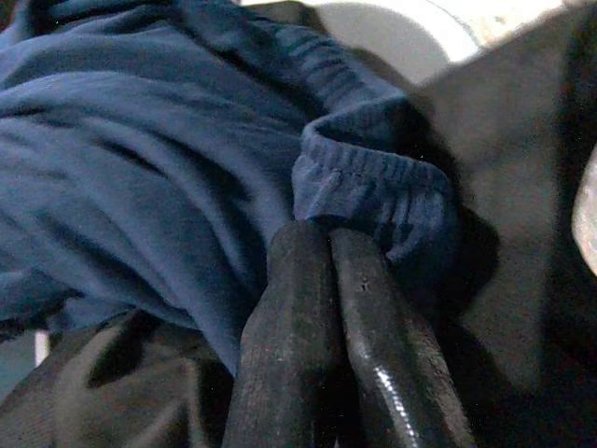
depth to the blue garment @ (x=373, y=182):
94 mm.
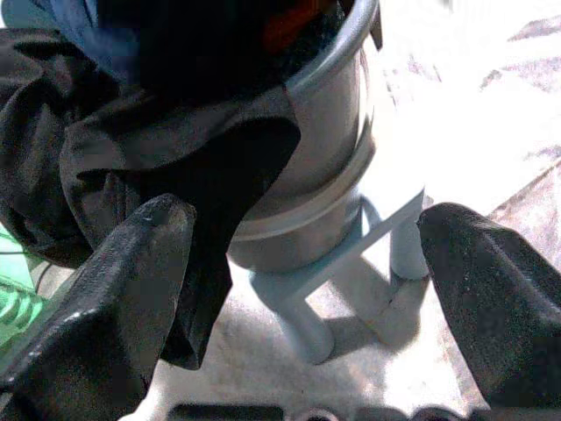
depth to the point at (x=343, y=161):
345 mm.
